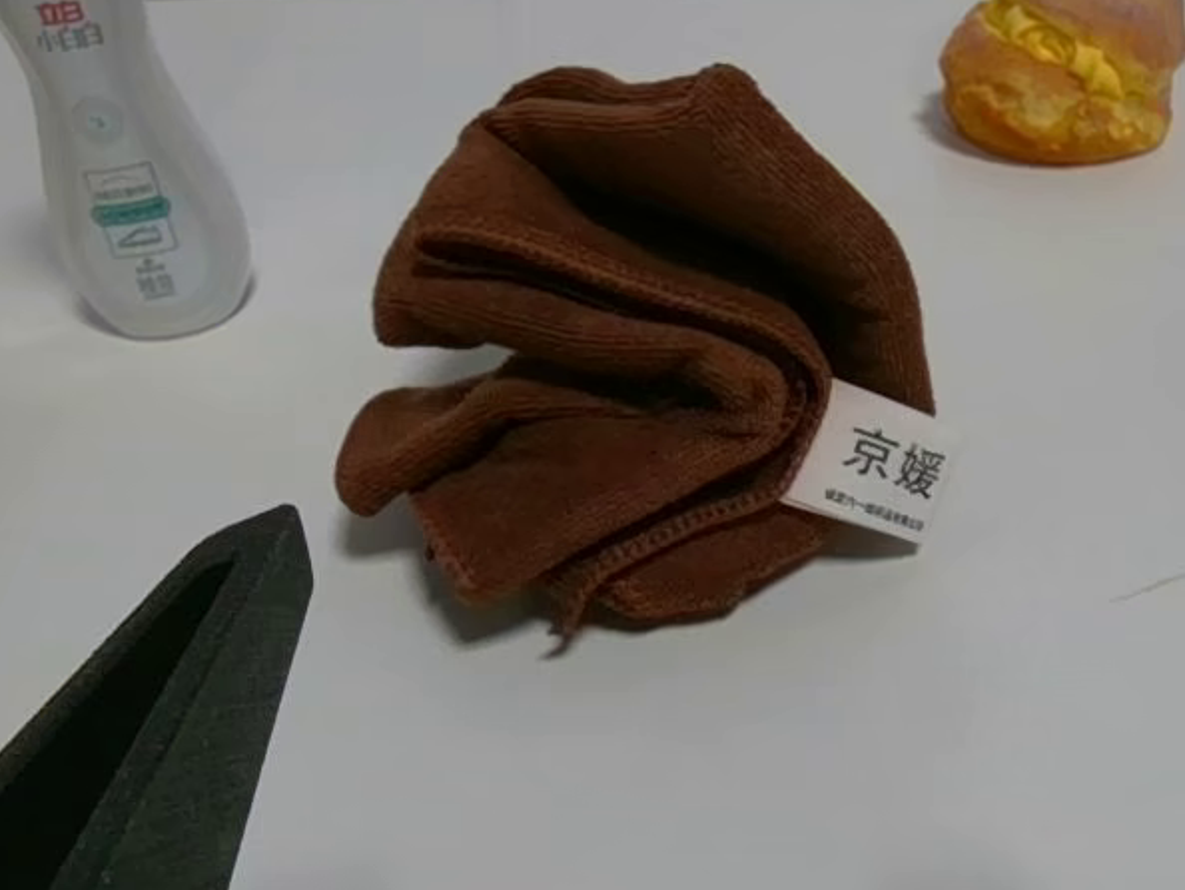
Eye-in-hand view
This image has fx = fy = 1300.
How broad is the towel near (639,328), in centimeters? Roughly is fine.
I'd put it at 9 centimeters.
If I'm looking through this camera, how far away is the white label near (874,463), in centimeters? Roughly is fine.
Estimated at 26 centimeters.
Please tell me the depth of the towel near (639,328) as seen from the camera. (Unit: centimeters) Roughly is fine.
I'd estimate 25 centimeters.
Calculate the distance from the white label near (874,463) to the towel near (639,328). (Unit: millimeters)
They're about 56 millimeters apart.
